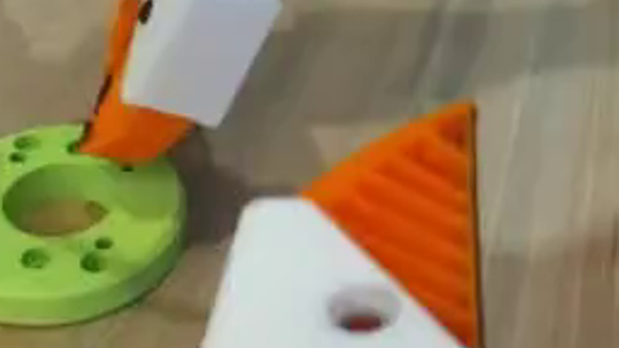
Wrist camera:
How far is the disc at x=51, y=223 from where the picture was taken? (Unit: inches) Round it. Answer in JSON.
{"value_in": 14}
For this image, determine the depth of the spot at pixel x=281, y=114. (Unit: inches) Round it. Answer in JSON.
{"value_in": 17}
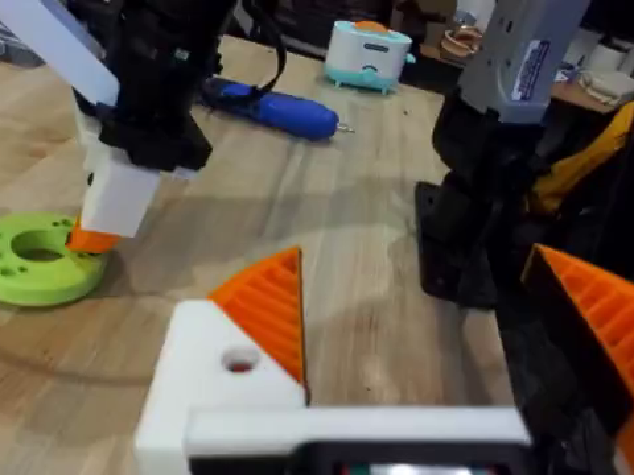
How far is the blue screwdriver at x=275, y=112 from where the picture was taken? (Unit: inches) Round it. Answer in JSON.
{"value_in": 24}
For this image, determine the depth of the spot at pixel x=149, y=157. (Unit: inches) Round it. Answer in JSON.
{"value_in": 11}
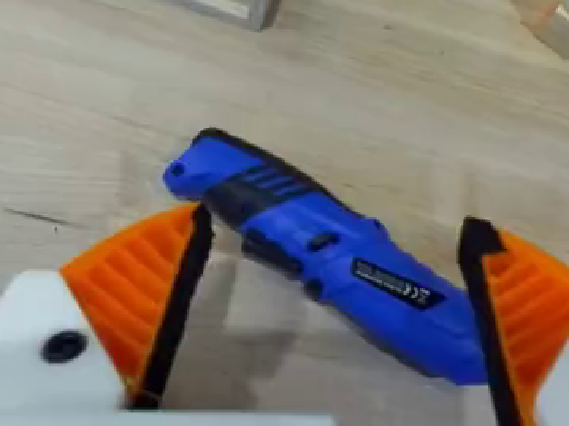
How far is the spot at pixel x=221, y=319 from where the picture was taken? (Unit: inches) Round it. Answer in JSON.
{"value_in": 12}
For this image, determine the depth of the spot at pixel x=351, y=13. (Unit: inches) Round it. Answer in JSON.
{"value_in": 15}
